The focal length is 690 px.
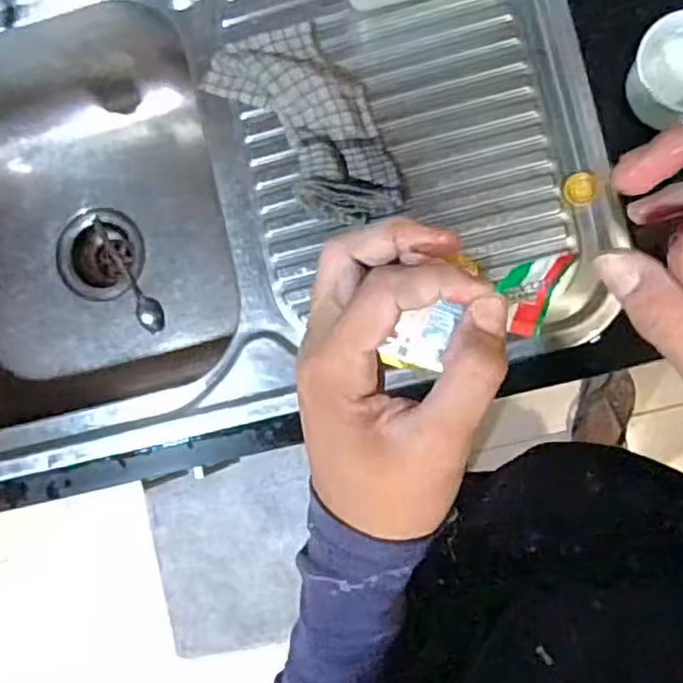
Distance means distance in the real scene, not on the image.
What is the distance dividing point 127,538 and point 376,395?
2.192 meters

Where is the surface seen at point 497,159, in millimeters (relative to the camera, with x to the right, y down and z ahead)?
(150, -174, 646)

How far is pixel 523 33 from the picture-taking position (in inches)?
25.33

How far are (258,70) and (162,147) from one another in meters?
0.282

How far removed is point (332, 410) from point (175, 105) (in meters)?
0.702

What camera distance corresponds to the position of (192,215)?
2.916ft

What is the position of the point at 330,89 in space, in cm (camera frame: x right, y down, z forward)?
(-0.8, -23.1, 63.2)

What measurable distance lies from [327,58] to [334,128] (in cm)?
7.7

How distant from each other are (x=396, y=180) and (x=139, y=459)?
367 millimetres

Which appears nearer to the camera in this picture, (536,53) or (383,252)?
(383,252)

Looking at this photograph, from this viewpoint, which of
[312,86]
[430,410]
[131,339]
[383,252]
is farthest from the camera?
[131,339]

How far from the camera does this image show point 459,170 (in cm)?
65.1

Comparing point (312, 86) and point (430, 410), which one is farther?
point (312, 86)

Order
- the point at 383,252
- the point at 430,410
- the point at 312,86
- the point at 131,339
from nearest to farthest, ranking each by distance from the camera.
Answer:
the point at 430,410
the point at 383,252
the point at 312,86
the point at 131,339

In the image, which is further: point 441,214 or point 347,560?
point 441,214

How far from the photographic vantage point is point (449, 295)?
25.5 cm

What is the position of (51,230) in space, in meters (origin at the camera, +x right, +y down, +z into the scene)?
(-0.377, -0.147, 0.937)

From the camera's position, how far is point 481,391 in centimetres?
25.1

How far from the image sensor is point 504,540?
0.444m

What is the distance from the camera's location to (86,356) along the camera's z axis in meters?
0.927

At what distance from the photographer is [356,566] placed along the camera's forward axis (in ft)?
0.904

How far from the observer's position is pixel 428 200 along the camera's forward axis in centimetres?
64.9

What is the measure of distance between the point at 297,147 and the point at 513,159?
0.204 m
